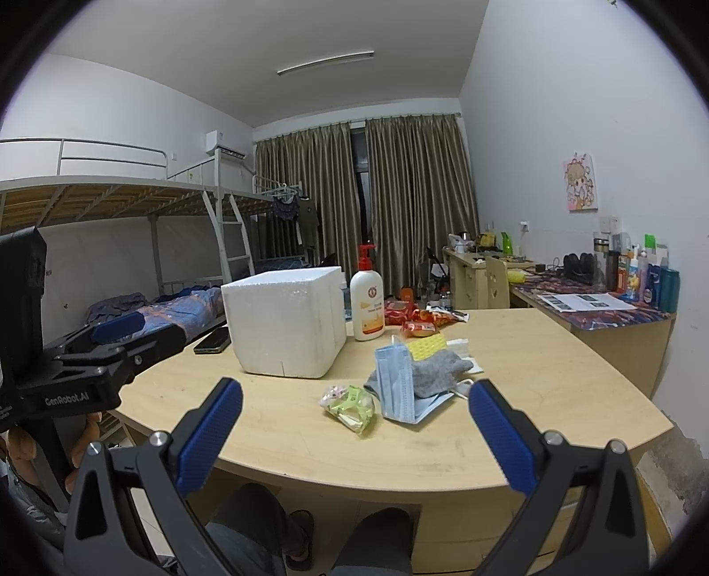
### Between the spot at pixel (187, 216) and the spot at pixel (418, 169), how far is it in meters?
3.02 m

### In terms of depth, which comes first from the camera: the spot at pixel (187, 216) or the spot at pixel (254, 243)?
The spot at pixel (187, 216)

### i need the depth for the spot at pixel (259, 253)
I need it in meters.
4.10 m

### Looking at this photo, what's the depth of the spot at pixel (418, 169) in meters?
3.36 m

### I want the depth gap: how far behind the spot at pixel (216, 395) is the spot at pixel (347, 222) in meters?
3.67 m

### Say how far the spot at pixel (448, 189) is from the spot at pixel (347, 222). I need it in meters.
1.50 m

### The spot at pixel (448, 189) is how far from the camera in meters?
3.36 m

